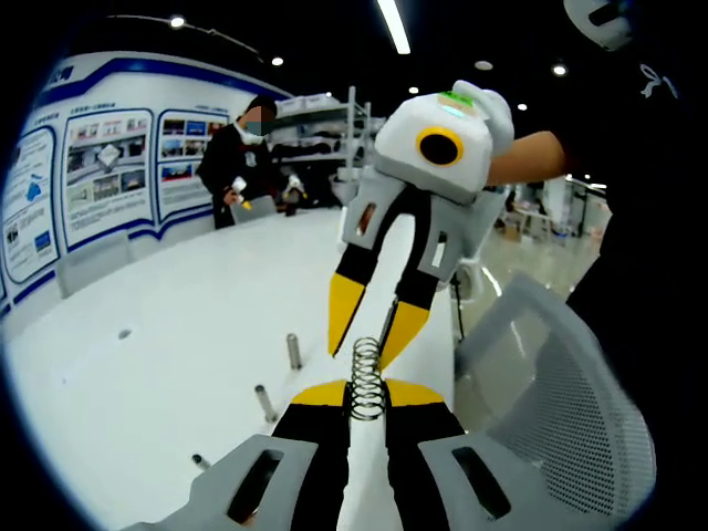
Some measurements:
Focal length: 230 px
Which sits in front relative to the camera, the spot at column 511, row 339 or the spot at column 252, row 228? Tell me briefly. Looks like the spot at column 511, row 339.
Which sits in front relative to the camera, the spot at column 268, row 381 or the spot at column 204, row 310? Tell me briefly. Looks like the spot at column 268, row 381.
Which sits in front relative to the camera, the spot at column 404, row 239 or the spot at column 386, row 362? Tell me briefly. Looks like the spot at column 386, row 362.
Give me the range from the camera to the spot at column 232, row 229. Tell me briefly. 1.151 meters.
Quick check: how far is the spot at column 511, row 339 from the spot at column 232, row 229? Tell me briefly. roughly 1.313 meters
